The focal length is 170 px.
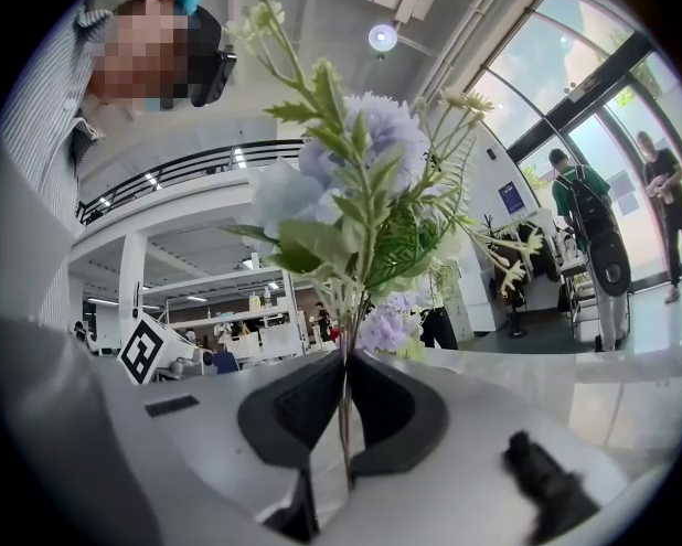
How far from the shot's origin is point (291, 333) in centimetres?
177.8

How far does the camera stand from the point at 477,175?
7.847 ft

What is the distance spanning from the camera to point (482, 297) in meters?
2.33

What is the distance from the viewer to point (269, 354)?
5.528 feet

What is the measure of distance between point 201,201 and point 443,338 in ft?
10.65

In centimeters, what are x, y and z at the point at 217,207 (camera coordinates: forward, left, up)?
(174.7, 154.8, 80.8)

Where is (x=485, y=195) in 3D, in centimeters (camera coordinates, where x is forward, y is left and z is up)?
(235.4, -269.9, 144.6)

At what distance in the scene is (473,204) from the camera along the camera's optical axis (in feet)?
8.65

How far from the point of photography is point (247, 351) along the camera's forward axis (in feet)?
4.89

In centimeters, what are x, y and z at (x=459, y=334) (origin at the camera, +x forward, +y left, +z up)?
(277.7, -234.0, -124.0)

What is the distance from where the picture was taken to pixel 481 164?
222.3 centimetres

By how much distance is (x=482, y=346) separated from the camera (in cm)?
196.8

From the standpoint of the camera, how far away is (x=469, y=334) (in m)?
2.70

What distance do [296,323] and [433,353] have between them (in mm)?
1371
